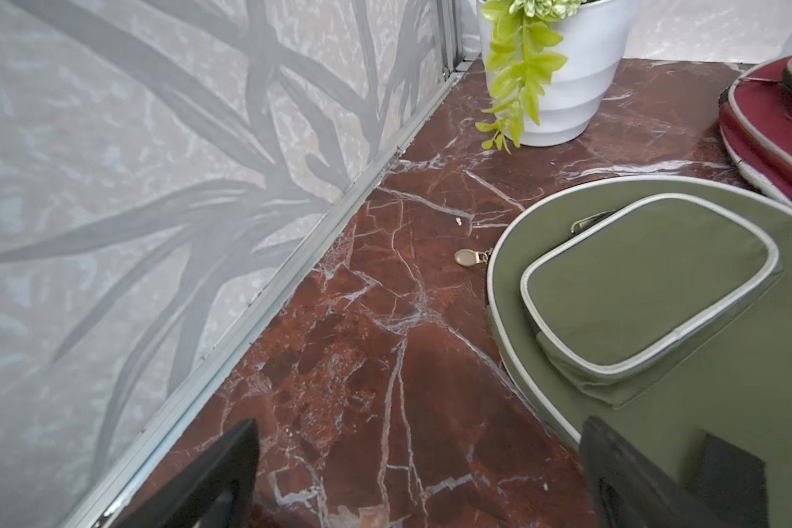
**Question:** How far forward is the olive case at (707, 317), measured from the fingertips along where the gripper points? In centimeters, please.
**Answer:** Roughly 7.9 centimeters.

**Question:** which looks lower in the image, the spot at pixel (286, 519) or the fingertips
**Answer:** The spot at pixel (286, 519) is lower in the image.

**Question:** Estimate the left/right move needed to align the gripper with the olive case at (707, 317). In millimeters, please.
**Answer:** My estimate is 157 millimeters right.

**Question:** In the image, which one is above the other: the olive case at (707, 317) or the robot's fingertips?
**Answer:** The olive case at (707, 317) appears above the robot's fingertips in the image.

